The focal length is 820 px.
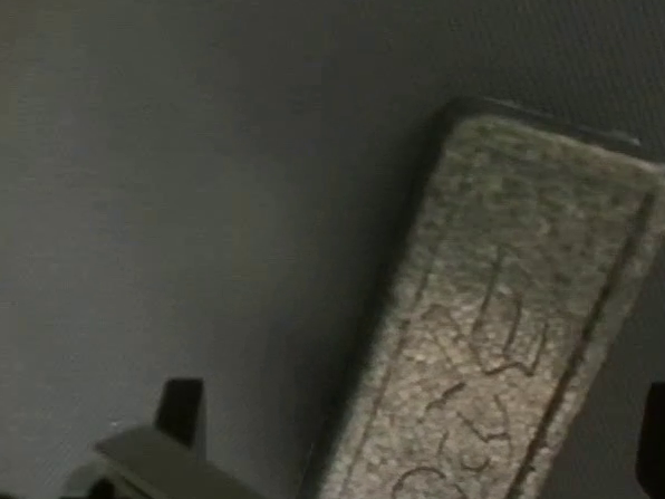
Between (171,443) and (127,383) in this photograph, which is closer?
(171,443)

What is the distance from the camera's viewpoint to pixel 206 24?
20.1 cm

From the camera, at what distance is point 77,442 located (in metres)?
0.232

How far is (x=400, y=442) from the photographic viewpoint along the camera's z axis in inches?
8.42

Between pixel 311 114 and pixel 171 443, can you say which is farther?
pixel 311 114

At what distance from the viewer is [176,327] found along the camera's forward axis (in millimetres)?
221

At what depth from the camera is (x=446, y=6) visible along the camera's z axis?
0.198 m

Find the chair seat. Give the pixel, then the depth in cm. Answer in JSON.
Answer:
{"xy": [111, 278], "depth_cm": 21.8}

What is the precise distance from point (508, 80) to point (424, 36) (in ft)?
0.074

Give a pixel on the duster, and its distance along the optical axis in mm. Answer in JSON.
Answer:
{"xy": [502, 334], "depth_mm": 205}

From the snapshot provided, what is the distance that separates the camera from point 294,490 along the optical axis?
233mm

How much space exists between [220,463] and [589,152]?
130mm

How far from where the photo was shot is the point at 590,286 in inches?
7.91

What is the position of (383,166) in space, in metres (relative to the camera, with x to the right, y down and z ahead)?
(0.012, -0.021, 0.208)

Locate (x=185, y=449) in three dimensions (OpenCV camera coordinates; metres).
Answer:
(-0.021, 0.028, 0.113)

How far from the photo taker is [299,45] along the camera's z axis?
7.93 inches

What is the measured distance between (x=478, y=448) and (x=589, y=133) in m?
0.083

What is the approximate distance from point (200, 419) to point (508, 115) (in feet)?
0.350
